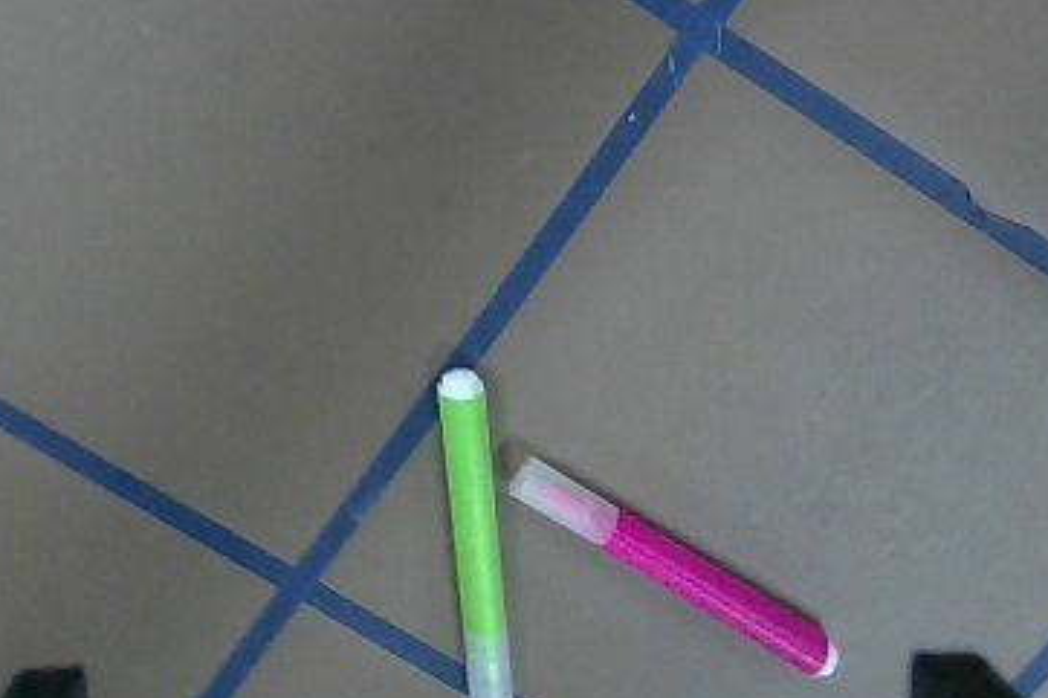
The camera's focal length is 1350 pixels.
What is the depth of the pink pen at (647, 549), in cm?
48.4
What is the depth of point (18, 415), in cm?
46.4
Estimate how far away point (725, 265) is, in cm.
44.3
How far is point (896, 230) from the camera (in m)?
0.439
